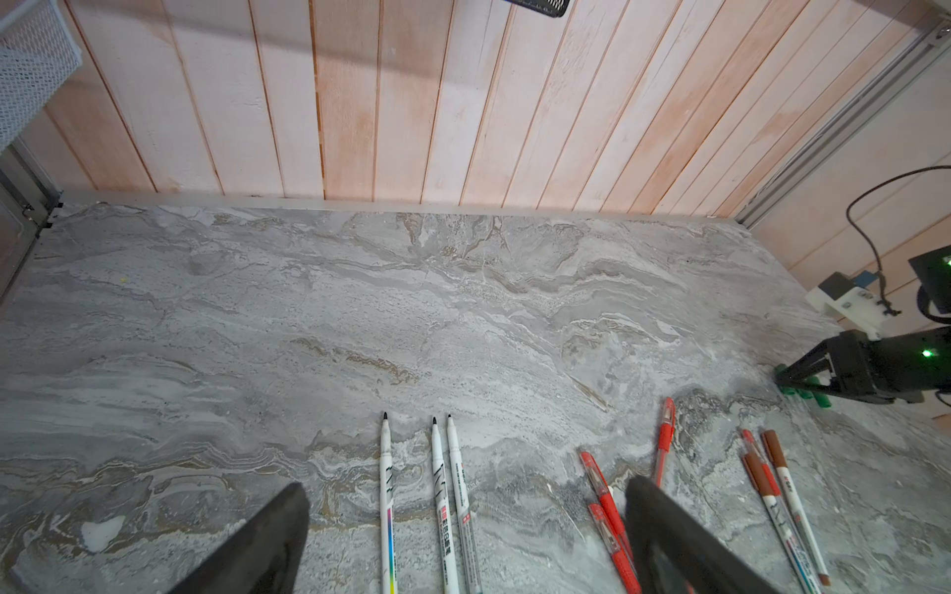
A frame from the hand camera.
For the fingertips to be even with the marker near (x=467, y=533), the arm must advance 4 inches.
In this camera frame, the fingers aim at the marker near (x=467, y=533) once they move down.
